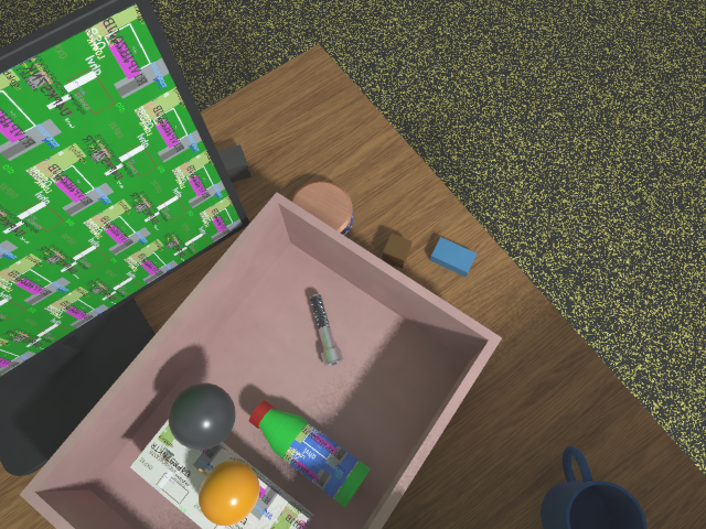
(1) Which sits in front relative to the camera, the surface at (661, 65) or the bottle at (310, 452)?
Solution: bottle at (310, 452)
(2) Could you estimate how far the mug at (590, 503) is from the camera, in mm? Just the number.
Solution: 632
(3) What depth does the camera see the block at (235, 163) at, in mm? Just the number.
Solution: 764
(4) Would you say the surface at (27, 368) is behind the surface at (374, 141), depth-wise, from the camera's view? (yes/no)
Solution: No
(5) Find the depth of the surface at (11, 157). (Unit: mm) Just the number.
Solution: 389
